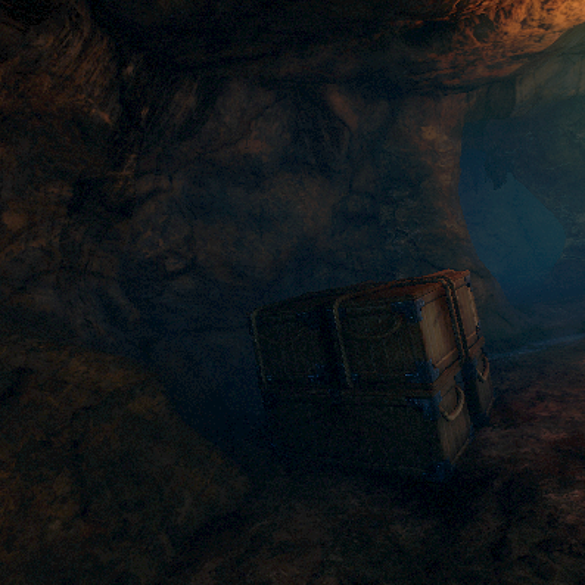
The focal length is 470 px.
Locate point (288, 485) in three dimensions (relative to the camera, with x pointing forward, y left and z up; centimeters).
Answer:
(511, 7, -191)

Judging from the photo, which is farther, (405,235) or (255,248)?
(405,235)

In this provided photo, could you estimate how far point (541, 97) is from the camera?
33.1ft

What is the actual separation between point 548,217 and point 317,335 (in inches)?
749

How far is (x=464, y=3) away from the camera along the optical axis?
4562 mm

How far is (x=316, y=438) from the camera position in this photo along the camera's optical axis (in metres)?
5.53

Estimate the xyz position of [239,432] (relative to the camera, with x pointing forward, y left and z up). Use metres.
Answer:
(7.06, 0.79, -1.96)

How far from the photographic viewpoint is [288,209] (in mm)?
9021

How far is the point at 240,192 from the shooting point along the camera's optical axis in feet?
28.4

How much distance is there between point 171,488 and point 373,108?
24.5 ft

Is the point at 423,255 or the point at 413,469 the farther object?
the point at 423,255

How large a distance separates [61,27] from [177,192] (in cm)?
378

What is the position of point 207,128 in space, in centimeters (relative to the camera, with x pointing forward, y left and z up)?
(711, 136, 261)

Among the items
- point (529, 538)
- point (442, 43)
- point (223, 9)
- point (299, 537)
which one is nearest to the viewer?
point (529, 538)

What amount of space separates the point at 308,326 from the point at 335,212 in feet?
16.1

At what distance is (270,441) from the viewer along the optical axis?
6258mm

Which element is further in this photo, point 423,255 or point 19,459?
point 423,255

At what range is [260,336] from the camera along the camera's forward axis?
5.78 meters

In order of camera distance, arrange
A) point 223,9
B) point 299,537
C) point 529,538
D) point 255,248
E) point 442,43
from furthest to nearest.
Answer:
point 255,248 > point 442,43 > point 223,9 > point 299,537 > point 529,538

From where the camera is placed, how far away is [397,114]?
364 inches

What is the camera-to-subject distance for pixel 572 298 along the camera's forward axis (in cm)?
1160

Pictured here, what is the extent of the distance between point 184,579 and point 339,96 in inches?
294

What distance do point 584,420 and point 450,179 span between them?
18.0 feet
